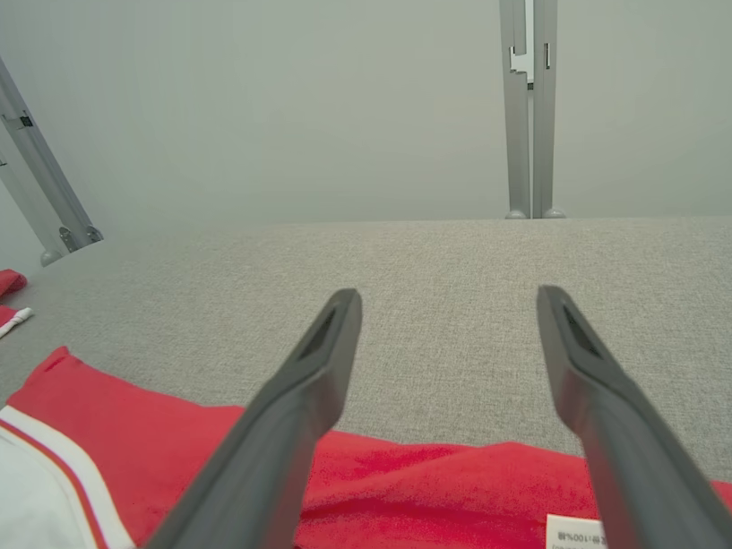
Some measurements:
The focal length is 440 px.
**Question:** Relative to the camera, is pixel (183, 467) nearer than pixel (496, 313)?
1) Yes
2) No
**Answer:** 1) Yes

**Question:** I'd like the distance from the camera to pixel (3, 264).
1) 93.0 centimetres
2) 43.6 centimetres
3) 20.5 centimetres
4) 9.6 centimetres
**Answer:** 1) 93.0 centimetres

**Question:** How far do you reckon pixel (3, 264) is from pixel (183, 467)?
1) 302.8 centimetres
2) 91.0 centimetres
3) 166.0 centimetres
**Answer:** 2) 91.0 centimetres

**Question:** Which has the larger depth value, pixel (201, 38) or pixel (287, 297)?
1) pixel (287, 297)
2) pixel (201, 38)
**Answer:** 2) pixel (201, 38)

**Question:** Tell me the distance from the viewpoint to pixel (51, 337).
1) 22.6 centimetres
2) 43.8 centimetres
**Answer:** 2) 43.8 centimetres

